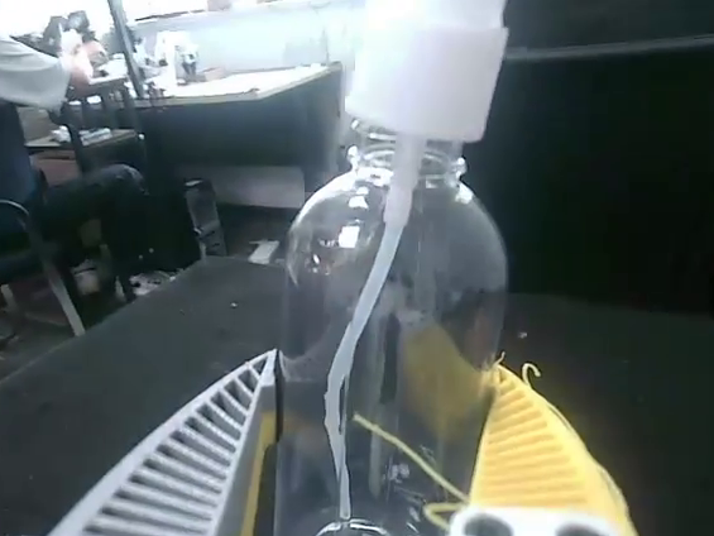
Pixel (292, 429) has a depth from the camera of 11.2 cm.
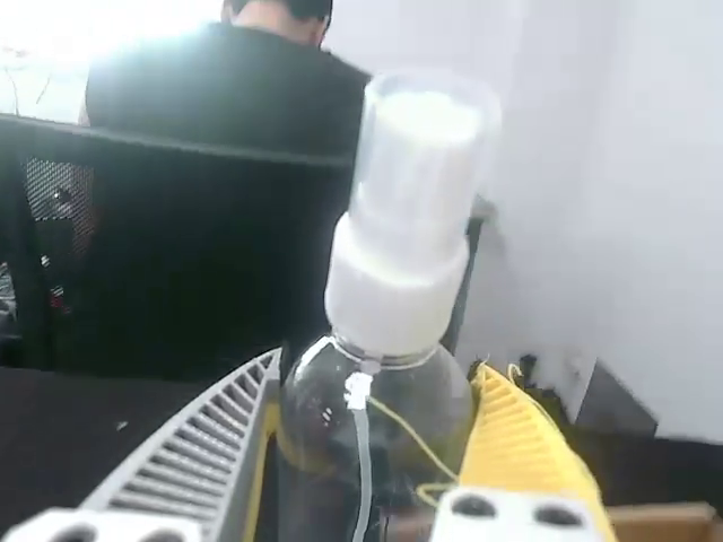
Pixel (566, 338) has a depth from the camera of 136.4 cm.
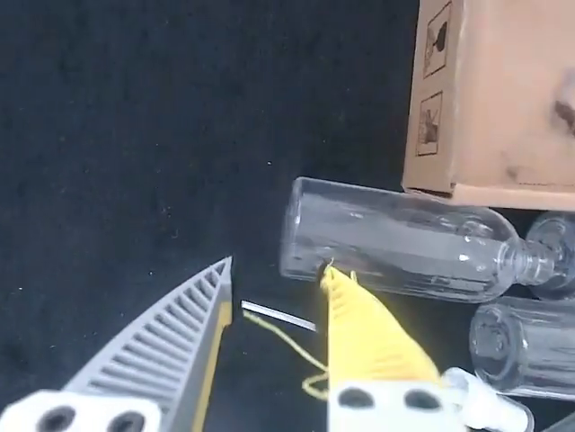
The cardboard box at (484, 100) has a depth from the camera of 18.3 cm.
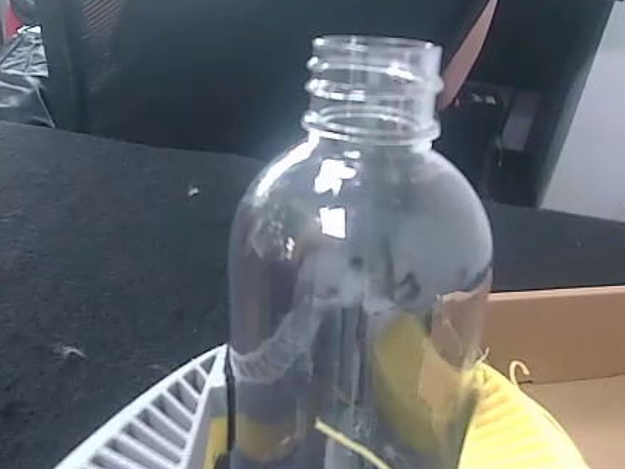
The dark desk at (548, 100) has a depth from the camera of 198.2 cm.
